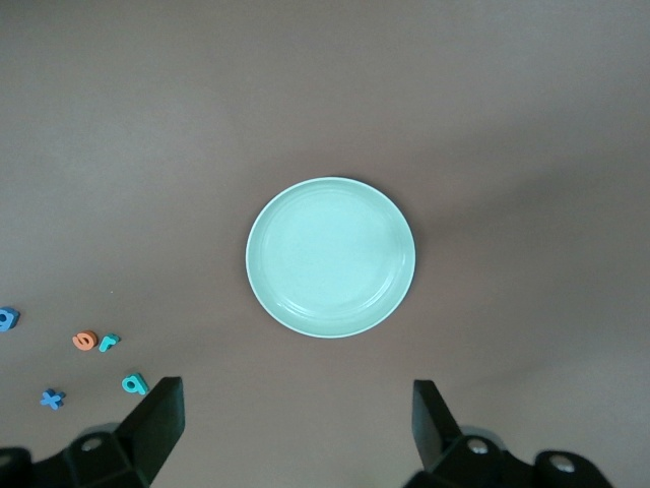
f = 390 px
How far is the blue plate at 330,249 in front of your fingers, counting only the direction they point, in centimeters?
Roughly 31.8 cm.
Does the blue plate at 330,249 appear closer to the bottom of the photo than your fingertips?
No.
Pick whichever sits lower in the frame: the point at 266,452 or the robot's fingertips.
The point at 266,452.
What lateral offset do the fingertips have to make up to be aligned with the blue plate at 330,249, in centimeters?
Right by 1.7 cm.
